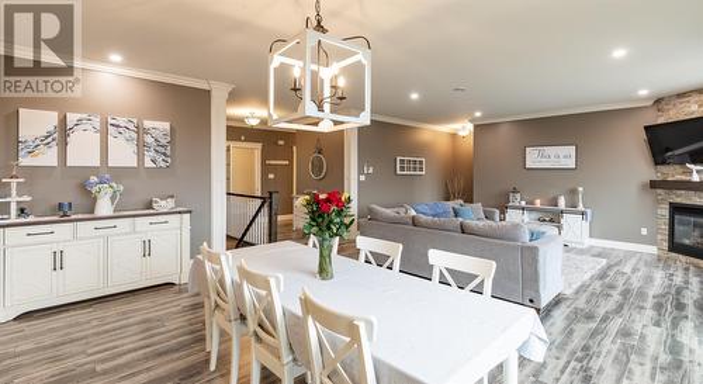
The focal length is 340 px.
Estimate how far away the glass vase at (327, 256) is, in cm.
217.0
